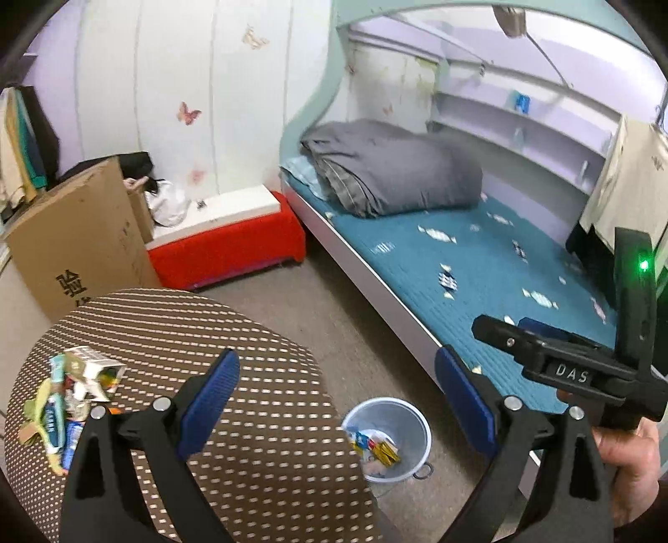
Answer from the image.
the spot at (x=340, y=67) depth estimate ... 1.09 m
less depth (the spot at (x=277, y=231) vs the spot at (x=330, y=234)) ... The spot at (x=330, y=234)
the spot at (x=522, y=130) depth value ... 1.00 m
